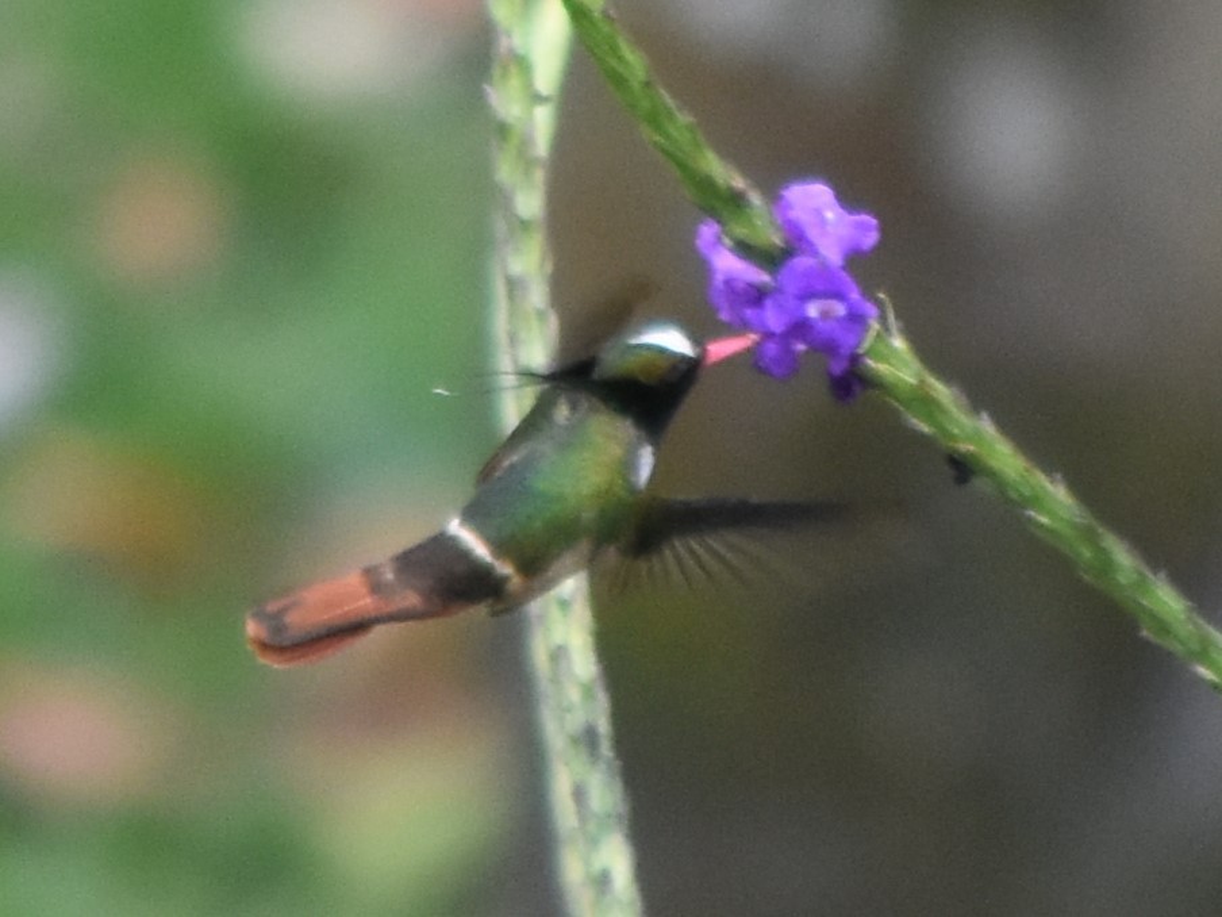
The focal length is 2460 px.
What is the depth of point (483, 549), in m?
0.304
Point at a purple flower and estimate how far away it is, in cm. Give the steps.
Position in the image: (799, 286)
Opposite edges: (783, 191), (837, 396)
Span in pixels = sqrt((837 - 783)**2 + (396 - 191)**2) = 212 px
True span ~ 2.2 cm
Distance from the camera = focal length * true span / span in pixels = 2460 * 2.2 / 212 = 25.5 cm
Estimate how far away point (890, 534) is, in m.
0.278
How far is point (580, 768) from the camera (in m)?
0.328
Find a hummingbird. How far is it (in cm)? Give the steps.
Position in the image: (538, 503)
Opposite edges: (266, 662), (753, 341)
Span in pixels = sqrt((753 - 266)**2 + (662 - 341)**2) = 583 px
True span ~ 7.2 cm
Distance from the camera = focal length * true span / span in pixels = 2460 * 7.2 / 583 = 30.4 cm
